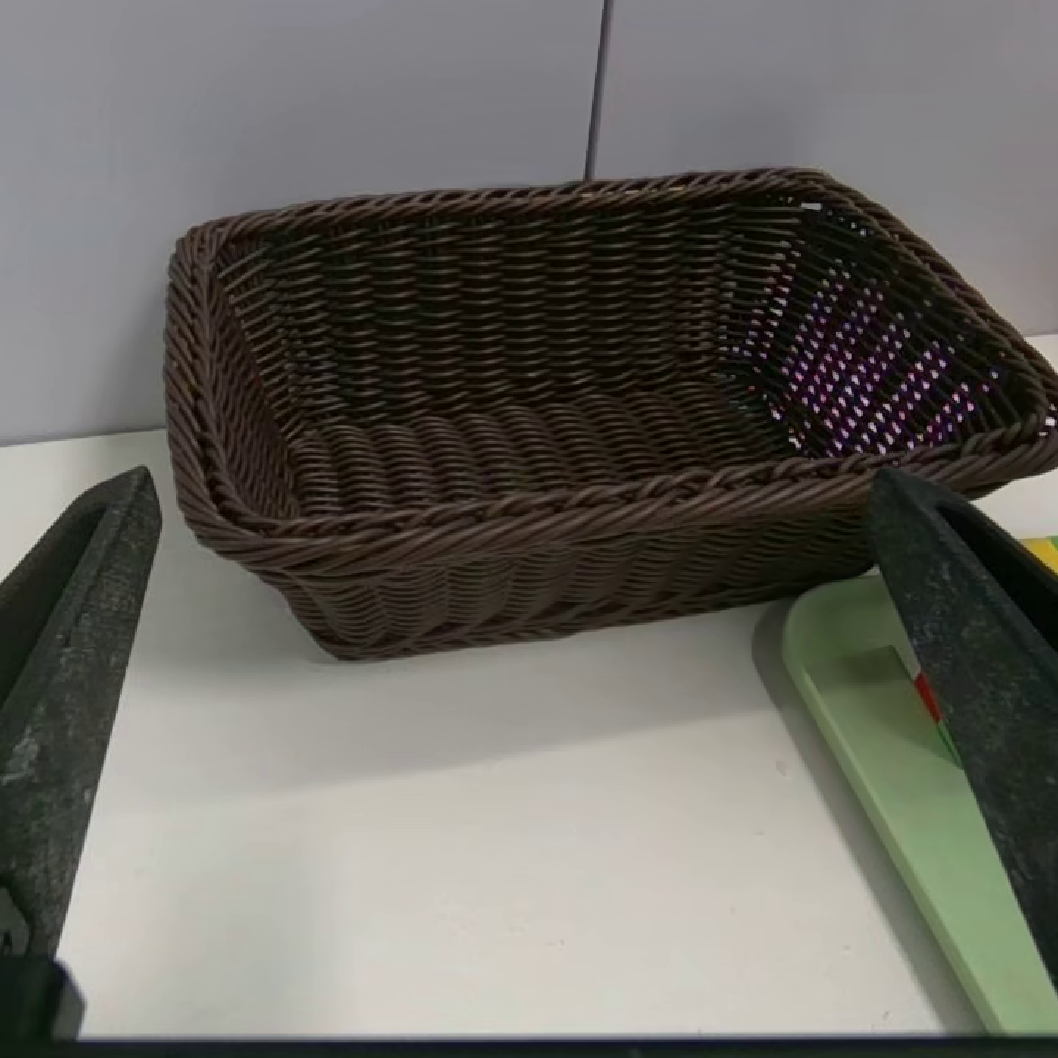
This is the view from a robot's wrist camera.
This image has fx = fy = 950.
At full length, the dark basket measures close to 11.6in.
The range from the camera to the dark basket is 18.1in.
